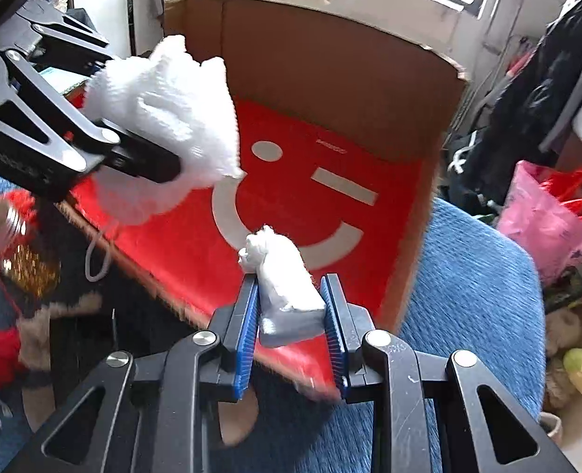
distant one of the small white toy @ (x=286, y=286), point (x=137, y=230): Point (x=137, y=230)
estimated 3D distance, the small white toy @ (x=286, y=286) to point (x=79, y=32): 19.3 cm
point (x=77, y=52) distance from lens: 10.4 cm
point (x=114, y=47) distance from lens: 122.2 cm
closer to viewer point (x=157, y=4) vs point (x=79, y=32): Point (x=79, y=32)
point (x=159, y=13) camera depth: 124.2 cm
